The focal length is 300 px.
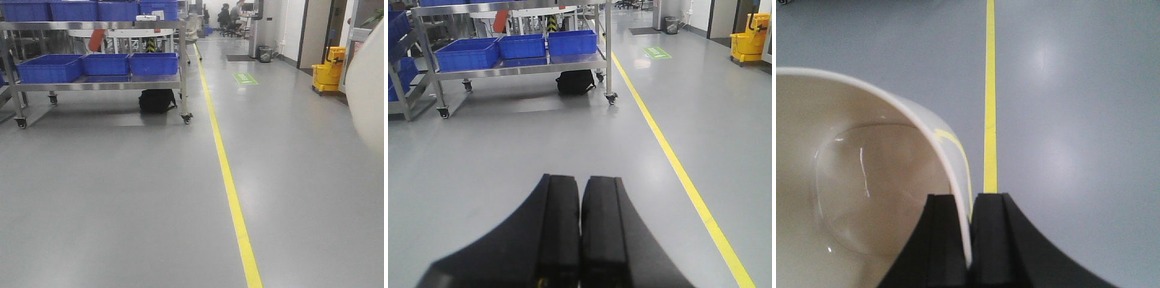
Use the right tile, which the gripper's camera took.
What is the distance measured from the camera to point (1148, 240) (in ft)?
3.33

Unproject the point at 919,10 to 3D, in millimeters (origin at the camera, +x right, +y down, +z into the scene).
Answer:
(-349, -899, 2165)

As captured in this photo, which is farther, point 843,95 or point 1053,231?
point 1053,231

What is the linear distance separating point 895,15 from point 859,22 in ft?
0.83

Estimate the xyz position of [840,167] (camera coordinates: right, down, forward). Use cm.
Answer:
(-8.2, 2.1, 19.2)

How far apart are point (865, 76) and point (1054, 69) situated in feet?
3.49

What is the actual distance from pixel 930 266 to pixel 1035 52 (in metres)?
1.80

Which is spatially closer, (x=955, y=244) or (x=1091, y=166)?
(x=955, y=244)

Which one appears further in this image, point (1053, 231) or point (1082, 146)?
point (1082, 146)

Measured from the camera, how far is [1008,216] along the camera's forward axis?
0.317 ft

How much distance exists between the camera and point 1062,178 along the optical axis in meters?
1.19

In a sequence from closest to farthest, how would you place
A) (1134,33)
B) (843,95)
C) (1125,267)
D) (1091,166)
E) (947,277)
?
(947,277) < (843,95) < (1125,267) < (1091,166) < (1134,33)

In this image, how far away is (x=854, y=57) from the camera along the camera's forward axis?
72.20 inches

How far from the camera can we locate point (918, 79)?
65.36 inches

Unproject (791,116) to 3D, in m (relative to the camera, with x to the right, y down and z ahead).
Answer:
(-0.095, -0.009, 0.161)

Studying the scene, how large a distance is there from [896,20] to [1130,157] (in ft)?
5.62

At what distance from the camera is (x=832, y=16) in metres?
2.19

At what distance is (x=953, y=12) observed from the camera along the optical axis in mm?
2115

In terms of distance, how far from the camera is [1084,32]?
1851 mm

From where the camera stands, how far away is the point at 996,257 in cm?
8.5

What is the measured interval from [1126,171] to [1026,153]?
395mm

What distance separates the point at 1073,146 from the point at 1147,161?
0.29 meters

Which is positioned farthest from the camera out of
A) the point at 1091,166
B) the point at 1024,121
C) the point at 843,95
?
the point at 1024,121
